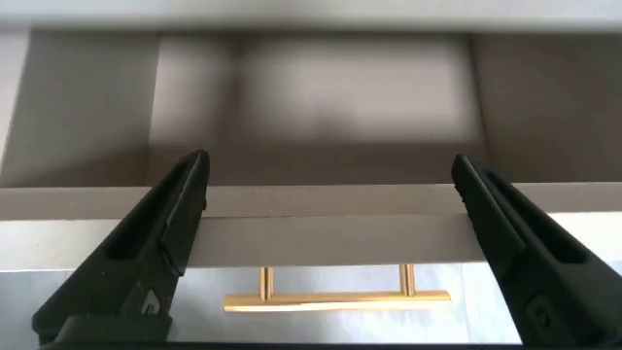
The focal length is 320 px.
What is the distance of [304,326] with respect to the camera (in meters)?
0.552

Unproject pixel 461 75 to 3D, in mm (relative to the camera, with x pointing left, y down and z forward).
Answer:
(-152, -99, 316)

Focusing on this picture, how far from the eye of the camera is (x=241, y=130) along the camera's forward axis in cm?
29.3

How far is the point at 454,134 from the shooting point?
30.3 cm

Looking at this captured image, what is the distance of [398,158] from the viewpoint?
29.0 cm

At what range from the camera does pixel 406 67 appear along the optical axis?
312 mm

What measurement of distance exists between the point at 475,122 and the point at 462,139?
0.023 metres

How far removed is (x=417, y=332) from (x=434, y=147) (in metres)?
0.403

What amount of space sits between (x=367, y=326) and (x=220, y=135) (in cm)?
44.8

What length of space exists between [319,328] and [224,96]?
1.435 feet

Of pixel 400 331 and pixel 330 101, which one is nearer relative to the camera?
pixel 330 101

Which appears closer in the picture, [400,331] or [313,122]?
[313,122]

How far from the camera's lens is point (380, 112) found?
0.301 meters

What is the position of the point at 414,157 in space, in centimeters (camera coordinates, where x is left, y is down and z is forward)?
(-9.7, -1.6, 29.2)

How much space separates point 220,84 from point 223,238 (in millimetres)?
216

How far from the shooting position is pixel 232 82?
0.303 metres

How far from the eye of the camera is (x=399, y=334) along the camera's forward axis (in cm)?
55.2

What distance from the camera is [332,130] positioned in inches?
11.61

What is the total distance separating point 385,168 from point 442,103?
3.59 inches

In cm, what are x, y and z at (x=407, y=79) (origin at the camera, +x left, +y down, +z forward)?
(-9.6, -9.3, 30.9)
